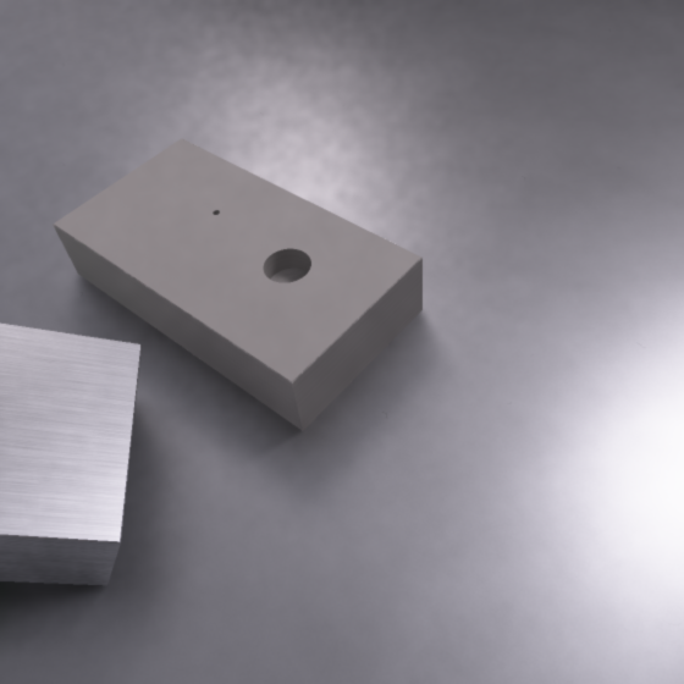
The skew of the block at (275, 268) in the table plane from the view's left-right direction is 40°.
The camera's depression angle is 50°.
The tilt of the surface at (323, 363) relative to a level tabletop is 89°.
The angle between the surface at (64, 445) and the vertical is 65°.
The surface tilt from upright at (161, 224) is 90°.
